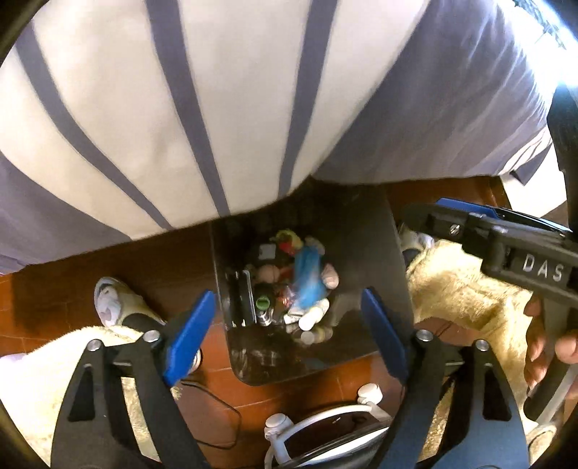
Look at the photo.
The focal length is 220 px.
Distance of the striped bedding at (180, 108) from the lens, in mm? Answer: 60 mm, roughly.
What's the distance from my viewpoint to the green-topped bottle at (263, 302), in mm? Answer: Somewhere near 326 mm.
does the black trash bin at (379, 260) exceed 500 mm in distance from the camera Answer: no
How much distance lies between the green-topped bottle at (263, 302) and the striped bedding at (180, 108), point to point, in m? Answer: approx 0.304 m
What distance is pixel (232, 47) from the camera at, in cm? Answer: Pixel (232, 47) sits about 4.5 cm away.
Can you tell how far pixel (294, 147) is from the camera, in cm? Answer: 10.8 cm from the camera.
